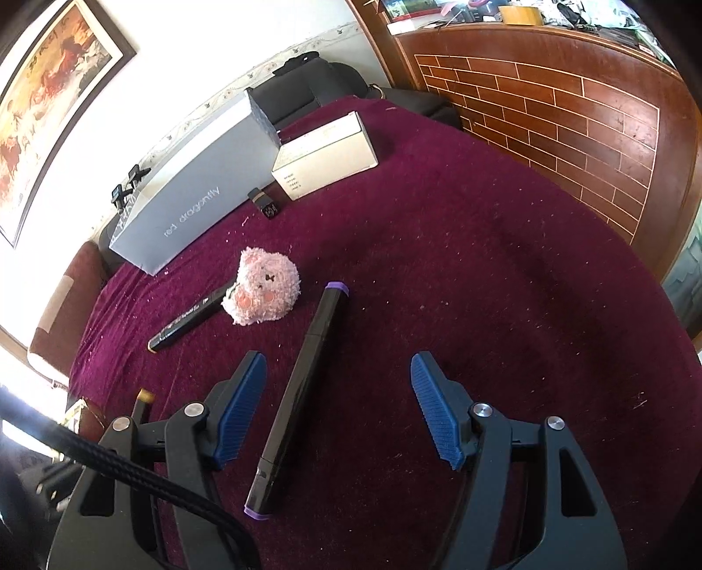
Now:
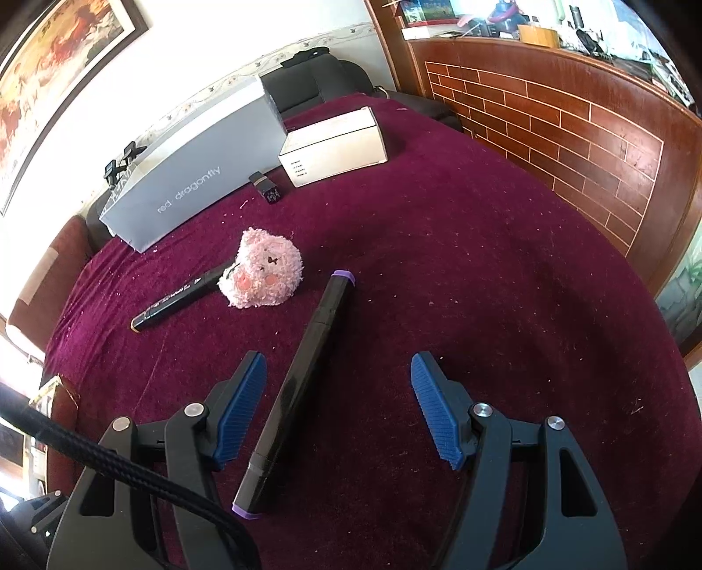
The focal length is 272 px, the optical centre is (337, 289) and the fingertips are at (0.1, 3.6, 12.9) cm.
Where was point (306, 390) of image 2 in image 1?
[306, 397]
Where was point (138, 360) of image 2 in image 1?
[157, 379]
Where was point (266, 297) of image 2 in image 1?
[267, 313]
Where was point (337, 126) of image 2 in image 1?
[326, 136]
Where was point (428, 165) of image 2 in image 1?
[418, 166]
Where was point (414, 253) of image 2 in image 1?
[406, 257]
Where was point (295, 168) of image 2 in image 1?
[289, 181]
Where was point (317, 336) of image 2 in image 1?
[314, 347]
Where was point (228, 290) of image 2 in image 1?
[231, 310]
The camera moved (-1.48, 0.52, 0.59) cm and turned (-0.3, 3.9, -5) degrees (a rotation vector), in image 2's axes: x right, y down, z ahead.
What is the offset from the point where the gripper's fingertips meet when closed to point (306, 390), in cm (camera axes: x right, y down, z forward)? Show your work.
Match in image 1: (306, 397)
Lens distortion: small
Without the rotation = (306, 397) rotated by (0.3, -3.9, 5) degrees = (278, 393)
Disparity in x = 278 - 306 = -28 px
Pixels from centre = 278 - 337 = -59 px
Depth = (focal length · move right - pixels from centre · move ahead) / disparity = (272 · (-1.48) - (-59) · 0.59) / (-28) = (-402.56 - (-34.81)) / (-28) = -367.75 / (-28) = 13.1 cm
Right of the camera ≈ -1.6 cm
Down from the camera ≈ 5.2 cm
Offset = (right, down, depth) - fingertips = (-1.6, 5.2, 13.1) - (0.1, 3.6, 12.9) = (-1.7, 1.6, 0.2) cm
If I closed now, would that point be between the fingertips? maybe
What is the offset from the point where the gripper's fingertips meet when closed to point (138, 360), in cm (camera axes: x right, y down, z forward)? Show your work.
Match in image 1: (157, 379)
Lens distortion: too large to triangulate
Estimated depth ≈ 19.8 cm
Right of the camera ≈ -18.7 cm
Down from the camera ≈ 6.7 cm
Offset = (right, down, depth) - fingertips = (-18.7, 6.7, 19.8) - (0.1, 3.6, 12.9) = (-18.8, 3.1, 6.9) cm
If I closed now, would that point be between the fingertips? no
